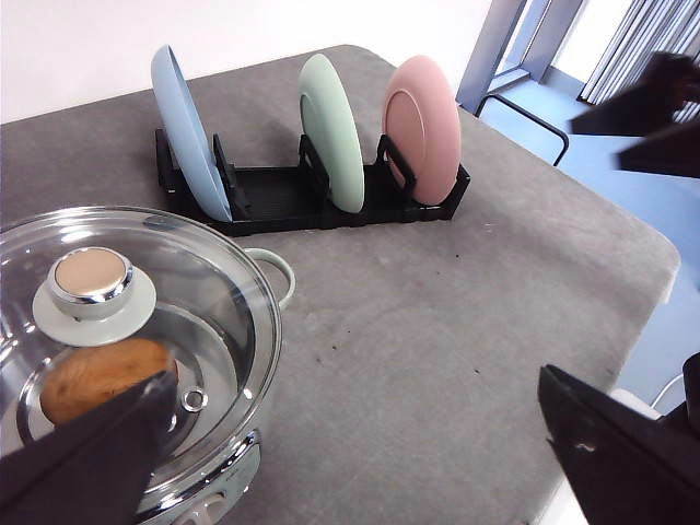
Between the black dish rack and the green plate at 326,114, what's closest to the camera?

the green plate

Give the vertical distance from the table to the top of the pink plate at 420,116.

approximately 20.4cm

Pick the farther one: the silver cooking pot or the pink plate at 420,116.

the pink plate

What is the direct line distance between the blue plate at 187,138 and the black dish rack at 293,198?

approximately 21.8cm

